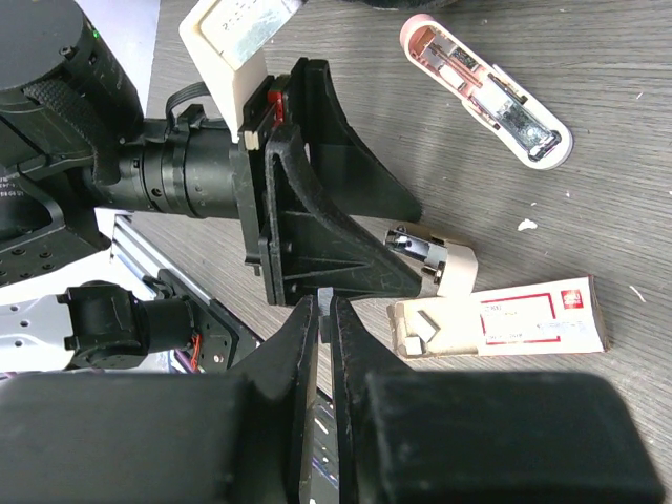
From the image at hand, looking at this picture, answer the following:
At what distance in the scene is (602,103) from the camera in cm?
21.4

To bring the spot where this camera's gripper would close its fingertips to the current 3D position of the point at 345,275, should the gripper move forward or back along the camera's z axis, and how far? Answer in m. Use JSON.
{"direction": "forward", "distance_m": 0.079}

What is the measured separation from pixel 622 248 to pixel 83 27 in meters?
0.267

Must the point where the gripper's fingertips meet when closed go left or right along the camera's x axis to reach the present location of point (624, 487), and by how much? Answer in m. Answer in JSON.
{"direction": "right", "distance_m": 0.023}

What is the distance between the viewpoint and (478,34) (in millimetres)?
260

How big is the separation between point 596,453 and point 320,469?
0.376 meters

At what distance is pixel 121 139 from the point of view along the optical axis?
208 millimetres

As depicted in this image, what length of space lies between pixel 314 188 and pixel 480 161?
12.6 centimetres

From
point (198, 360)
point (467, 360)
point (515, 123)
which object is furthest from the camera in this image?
point (198, 360)

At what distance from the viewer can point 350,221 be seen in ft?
0.687

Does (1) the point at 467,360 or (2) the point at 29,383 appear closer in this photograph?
(2) the point at 29,383

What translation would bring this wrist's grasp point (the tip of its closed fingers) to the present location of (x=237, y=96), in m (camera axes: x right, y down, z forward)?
(-0.040, -0.090, 0.036)

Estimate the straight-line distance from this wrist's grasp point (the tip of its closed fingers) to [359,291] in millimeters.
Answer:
88

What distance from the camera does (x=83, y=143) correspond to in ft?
0.635

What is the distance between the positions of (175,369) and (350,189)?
15.98 inches

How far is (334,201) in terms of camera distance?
11.25 inches

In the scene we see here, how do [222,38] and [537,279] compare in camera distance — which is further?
[537,279]

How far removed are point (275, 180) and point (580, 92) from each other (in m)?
0.173

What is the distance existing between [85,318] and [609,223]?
43.6 cm

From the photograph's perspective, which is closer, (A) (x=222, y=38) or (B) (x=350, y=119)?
(A) (x=222, y=38)

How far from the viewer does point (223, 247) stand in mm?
474

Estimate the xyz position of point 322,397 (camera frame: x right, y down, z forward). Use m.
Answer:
(-0.007, 0.124, 0.363)

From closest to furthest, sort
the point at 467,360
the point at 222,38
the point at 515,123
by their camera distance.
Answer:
1. the point at 222,38
2. the point at 515,123
3. the point at 467,360

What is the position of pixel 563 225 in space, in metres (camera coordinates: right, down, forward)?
(0.129, -0.018, 0.228)

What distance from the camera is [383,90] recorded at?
0.312 m

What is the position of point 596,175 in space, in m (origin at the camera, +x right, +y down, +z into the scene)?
(0.141, -0.043, 0.216)

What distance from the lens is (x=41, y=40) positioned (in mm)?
161
